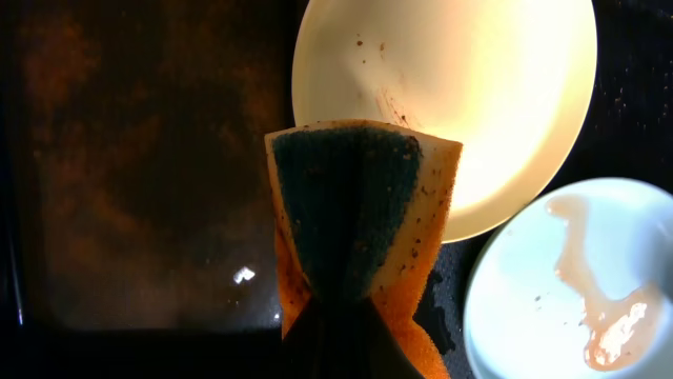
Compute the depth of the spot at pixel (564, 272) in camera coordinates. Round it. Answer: It's about 25 cm away.
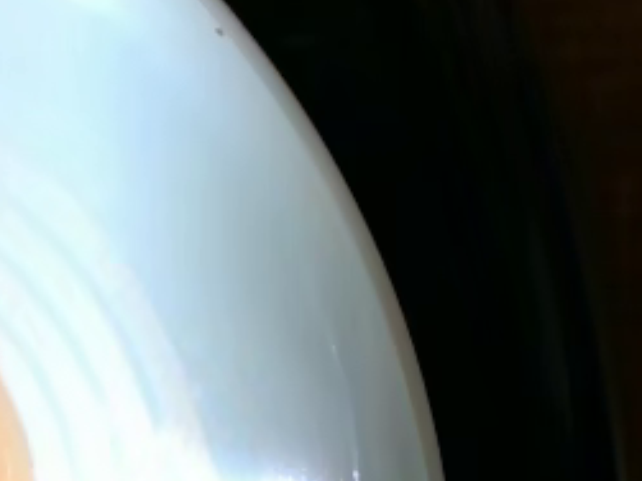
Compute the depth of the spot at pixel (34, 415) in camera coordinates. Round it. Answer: It's about 12 cm away.
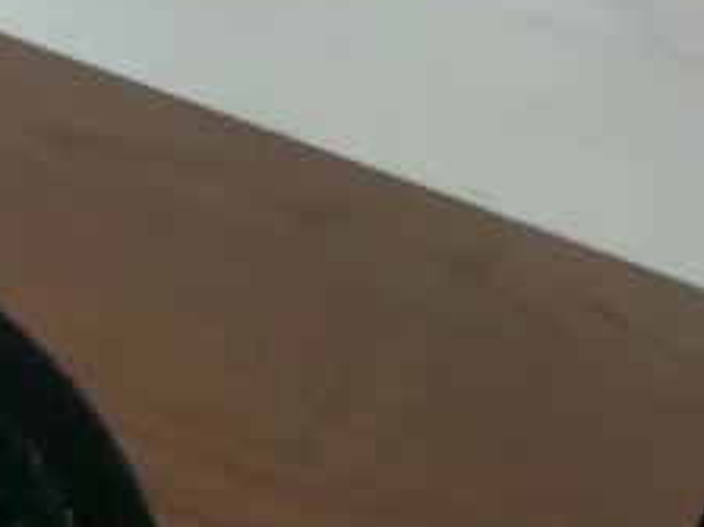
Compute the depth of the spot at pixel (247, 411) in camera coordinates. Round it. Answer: It's about 38 cm away.
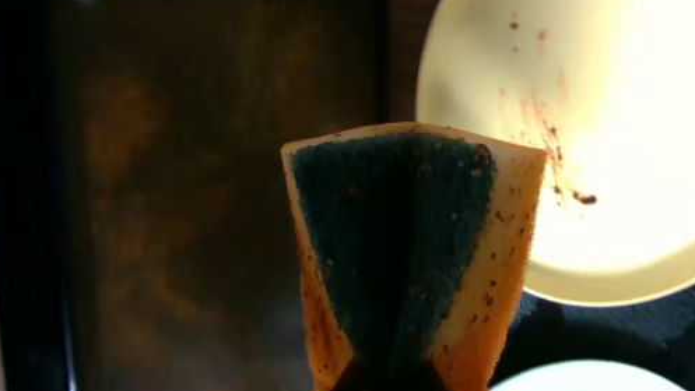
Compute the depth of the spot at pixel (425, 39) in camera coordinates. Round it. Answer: It's about 22 cm away.
